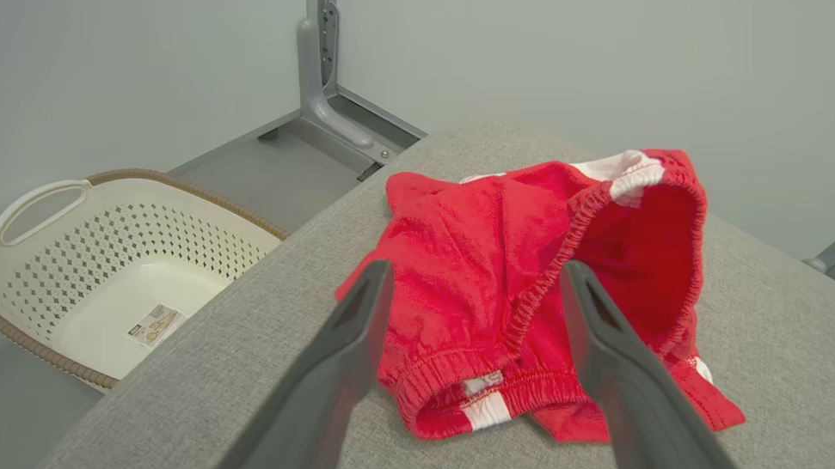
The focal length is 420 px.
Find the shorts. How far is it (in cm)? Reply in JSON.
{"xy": [542, 292], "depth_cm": 19.6}
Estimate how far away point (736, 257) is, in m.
0.36
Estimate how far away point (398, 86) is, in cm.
84.8
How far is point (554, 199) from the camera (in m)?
0.24
